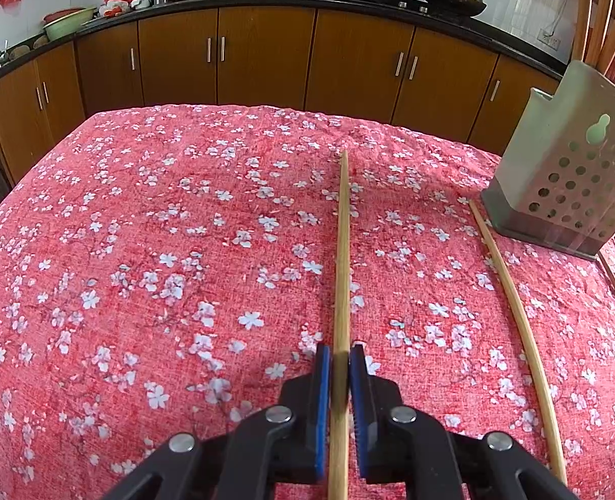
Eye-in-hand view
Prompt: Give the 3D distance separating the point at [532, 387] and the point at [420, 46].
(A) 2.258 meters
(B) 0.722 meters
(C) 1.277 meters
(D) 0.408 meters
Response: C

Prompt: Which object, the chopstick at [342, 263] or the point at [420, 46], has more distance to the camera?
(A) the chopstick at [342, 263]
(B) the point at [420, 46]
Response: B

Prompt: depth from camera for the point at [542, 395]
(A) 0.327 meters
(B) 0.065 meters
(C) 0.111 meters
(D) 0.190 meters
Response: C

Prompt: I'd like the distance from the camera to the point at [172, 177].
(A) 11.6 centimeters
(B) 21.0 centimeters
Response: B

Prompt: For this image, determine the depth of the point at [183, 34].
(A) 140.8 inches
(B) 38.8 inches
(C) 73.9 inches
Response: B

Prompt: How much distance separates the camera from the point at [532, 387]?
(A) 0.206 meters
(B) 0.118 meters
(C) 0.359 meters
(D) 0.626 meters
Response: B

